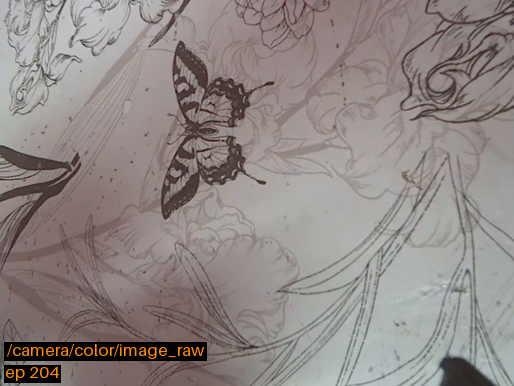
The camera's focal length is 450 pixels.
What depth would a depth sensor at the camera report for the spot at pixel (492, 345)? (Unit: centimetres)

roughly 17.7cm

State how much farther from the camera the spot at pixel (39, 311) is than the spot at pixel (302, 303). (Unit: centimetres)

roughly 9.3cm

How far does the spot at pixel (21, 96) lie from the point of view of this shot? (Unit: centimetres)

roughly 31.5cm

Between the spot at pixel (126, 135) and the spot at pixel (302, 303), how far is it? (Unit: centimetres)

roughly 13.6cm

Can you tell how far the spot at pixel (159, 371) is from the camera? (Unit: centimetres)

roughly 25.5cm

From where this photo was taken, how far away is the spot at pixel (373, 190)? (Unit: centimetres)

roughly 19.4cm

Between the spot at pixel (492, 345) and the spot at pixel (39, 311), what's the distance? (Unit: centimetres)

roughly 26.7cm

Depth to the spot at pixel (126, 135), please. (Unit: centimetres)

roughly 26.3cm

